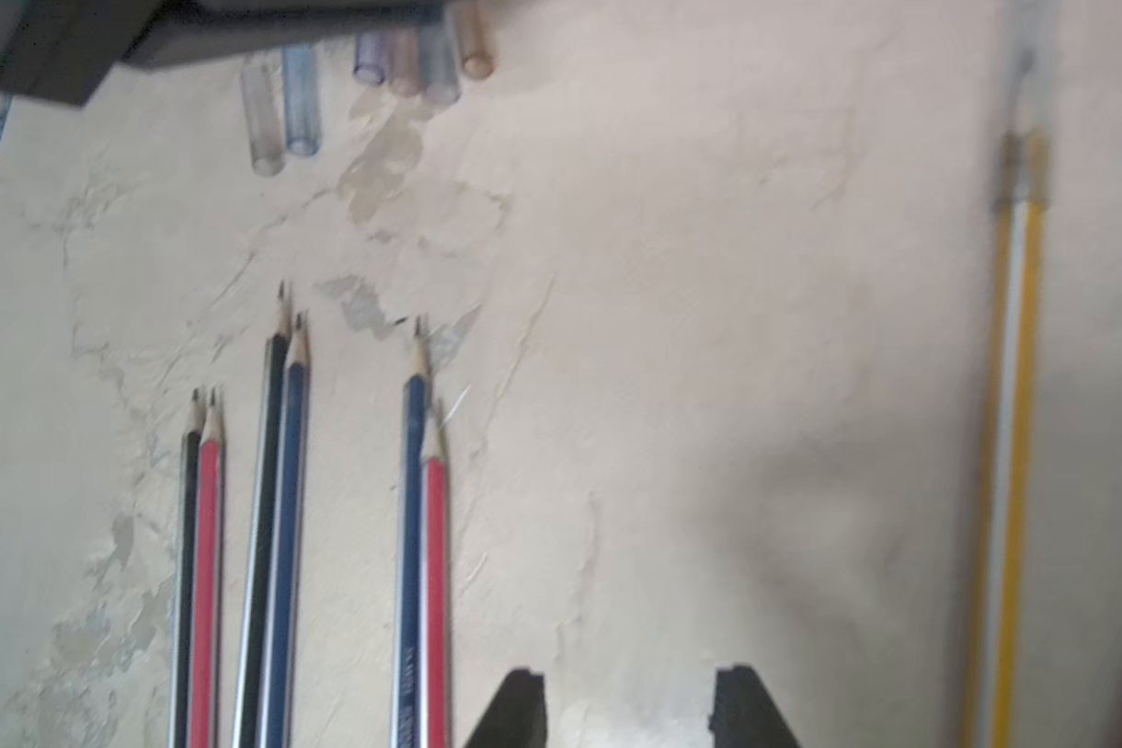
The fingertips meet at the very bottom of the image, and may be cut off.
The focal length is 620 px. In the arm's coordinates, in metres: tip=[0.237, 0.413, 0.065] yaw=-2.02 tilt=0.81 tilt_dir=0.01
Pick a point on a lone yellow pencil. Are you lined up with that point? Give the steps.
Lone yellow pencil: at (1004, 484)
Going straight down, the gripper lands at: (726, 659)
Gap right in the image ≈ 0.057 m
Gap up in the image ≈ 0.034 m
Image right, in the arm's axes = (cos(yaw), sin(yaw)) = (cos(-2.02), sin(-2.02)) = (-0.434, -0.901)
Image up, in the arm's axes = (-sin(yaw), cos(yaw)) = (0.901, -0.434)
Move = gap right × image right + gap up × image up = 0.057 × (-0.434, -0.901) + 0.034 × (0.901, -0.434) = (0.006, -0.066) m
New position = tip + move = (0.237, 0.413) + (0.006, -0.066) = (0.243, 0.347) m
Length of the move = √(0.006² + (-0.066)²) = 0.066 m
Lined up (within 0.02 m)? 0.066 ≥ 0.02, so no
